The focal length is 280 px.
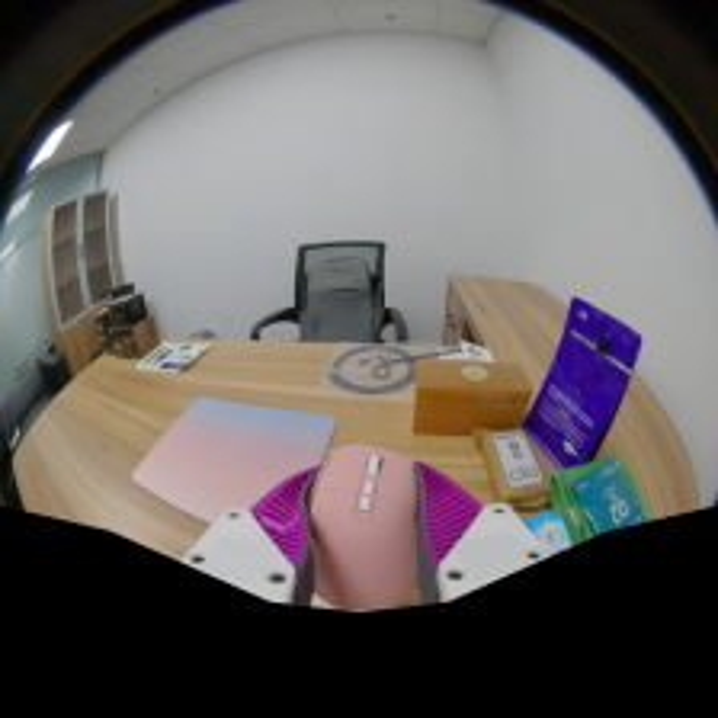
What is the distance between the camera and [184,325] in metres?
1.999

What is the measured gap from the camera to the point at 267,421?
38.8 cm

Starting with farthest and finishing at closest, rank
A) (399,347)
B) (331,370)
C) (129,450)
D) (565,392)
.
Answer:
(399,347)
(331,370)
(129,450)
(565,392)

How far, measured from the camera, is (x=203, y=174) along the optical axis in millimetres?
1382

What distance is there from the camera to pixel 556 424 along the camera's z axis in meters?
0.286

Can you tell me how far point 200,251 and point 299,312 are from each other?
1111 mm

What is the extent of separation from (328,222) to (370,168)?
1.354 ft

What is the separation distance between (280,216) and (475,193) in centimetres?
116.7

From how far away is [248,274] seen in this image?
1724 millimetres

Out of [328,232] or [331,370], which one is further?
[328,232]

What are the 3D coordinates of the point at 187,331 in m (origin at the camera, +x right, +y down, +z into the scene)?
(-1.441, -0.222, 2.027)

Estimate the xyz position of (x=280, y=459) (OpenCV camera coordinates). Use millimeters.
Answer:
(-98, 126, 321)

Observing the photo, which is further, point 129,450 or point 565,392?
point 129,450

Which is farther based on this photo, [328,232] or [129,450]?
[328,232]

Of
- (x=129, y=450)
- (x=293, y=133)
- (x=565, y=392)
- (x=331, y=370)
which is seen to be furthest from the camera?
(x=293, y=133)

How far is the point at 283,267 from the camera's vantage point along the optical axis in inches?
66.07

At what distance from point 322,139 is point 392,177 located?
0.487 metres

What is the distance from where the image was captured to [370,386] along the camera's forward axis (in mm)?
460

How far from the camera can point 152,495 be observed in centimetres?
24.7

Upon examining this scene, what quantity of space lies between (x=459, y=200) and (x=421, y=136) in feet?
1.461

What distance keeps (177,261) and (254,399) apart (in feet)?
6.426

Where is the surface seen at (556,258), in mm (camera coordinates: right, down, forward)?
(864, -441, 945)

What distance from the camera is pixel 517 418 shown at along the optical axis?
1.050 ft
